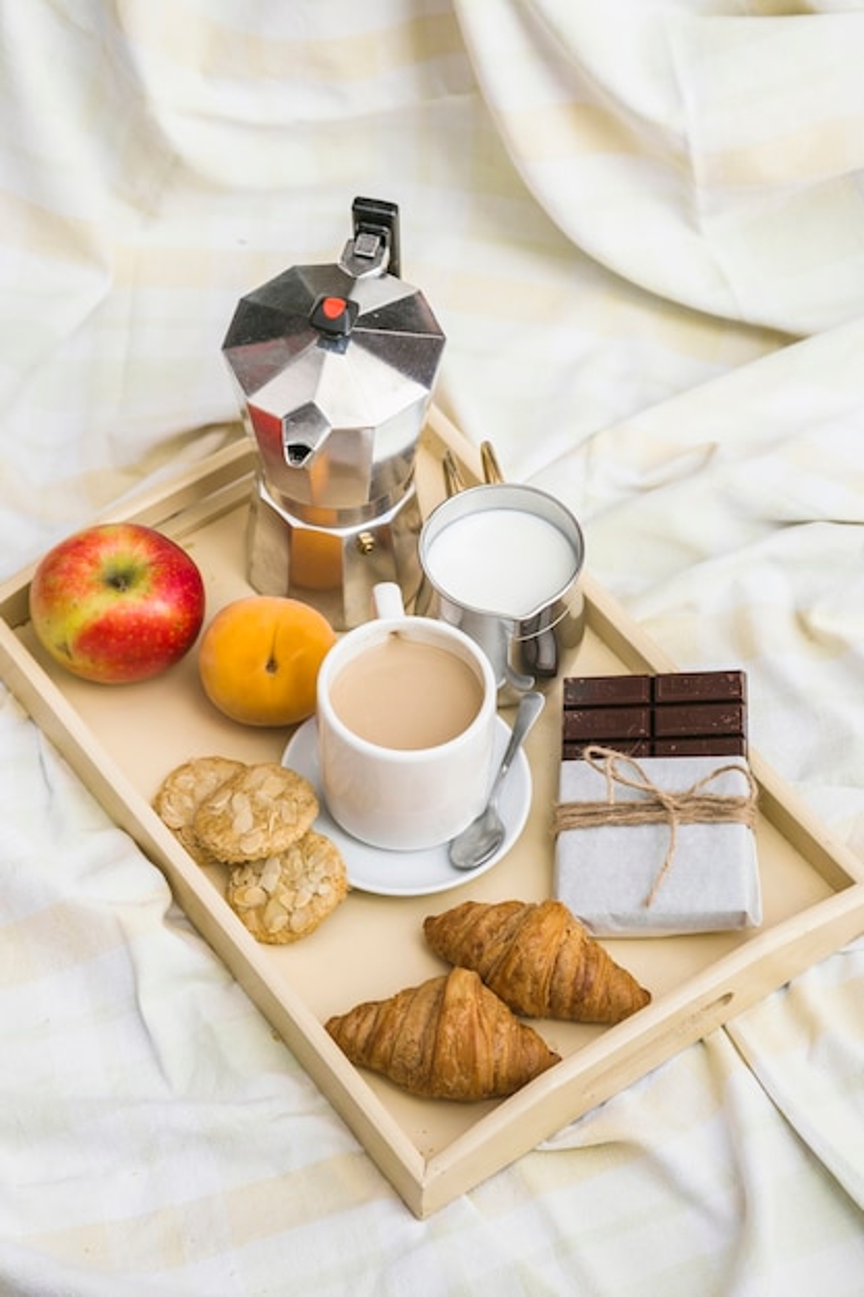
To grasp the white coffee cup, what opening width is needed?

~0.08 m

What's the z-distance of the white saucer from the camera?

~1.28 m

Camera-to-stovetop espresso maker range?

~1.27 m

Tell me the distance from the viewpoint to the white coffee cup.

~1.24 m

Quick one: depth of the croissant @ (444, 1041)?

~1.19 m

